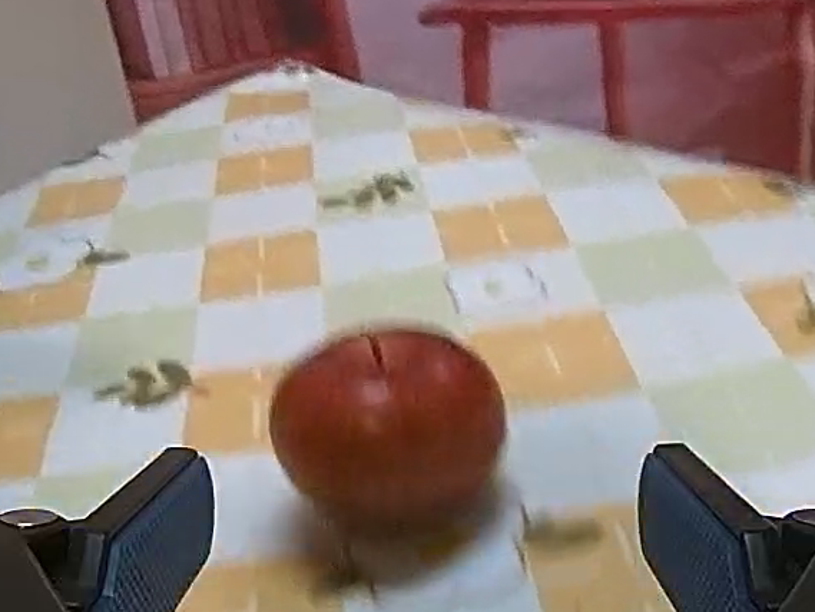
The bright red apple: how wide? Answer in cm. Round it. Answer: 7 centimeters
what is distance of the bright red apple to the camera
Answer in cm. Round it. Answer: 30 centimeters
